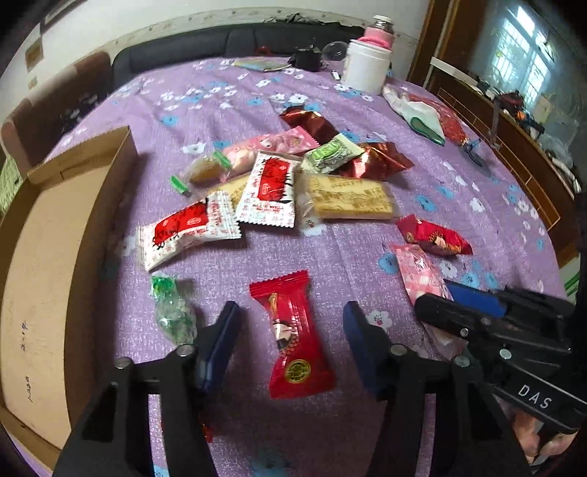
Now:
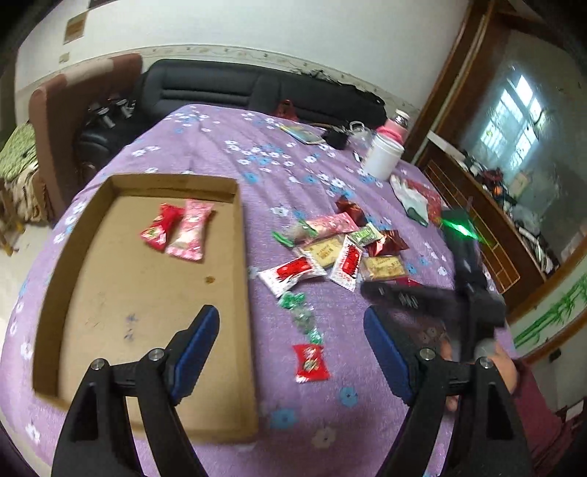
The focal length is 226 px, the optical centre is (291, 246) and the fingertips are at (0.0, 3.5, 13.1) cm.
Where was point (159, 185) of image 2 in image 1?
[63, 167]
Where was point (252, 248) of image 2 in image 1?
[138, 209]
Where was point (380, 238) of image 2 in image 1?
[360, 154]
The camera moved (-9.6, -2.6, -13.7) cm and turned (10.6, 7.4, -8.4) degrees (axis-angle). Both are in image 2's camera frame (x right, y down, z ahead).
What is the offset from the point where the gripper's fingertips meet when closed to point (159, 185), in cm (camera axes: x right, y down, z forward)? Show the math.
In image 1: (63, 167)
Lens distortion: too large to triangulate
Depth ≈ 27.2 cm
Right of the camera ≈ -18.8 cm
Down from the camera ≈ -8.7 cm
From the fingertips = (right, down, depth) − fingertips = (-18.8, -8.7, 27.2) − (0.0, 3.5, 13.1) = (-18.8, -12.2, 14.1) cm
Between the fingers? no
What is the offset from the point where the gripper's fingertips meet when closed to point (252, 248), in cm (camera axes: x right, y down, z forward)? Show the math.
In image 1: (138, 209)
Lens distortion: too large to triangulate
Depth ≈ 28.1 cm
Right of the camera = (x − centre x) × depth / focal length = (252 − 291) × 28.1 / 226 = -4.8 cm
Down from the camera = (y − centre y) × depth / focal length = (248 − 246) × 28.1 / 226 = 0.2 cm
From the fingertips = (right, down, depth) − fingertips = (-4.8, 0.2, 28.1) − (0.0, 3.5, 13.1) = (-4.8, -3.3, 15.0) cm
Between the fingers? no
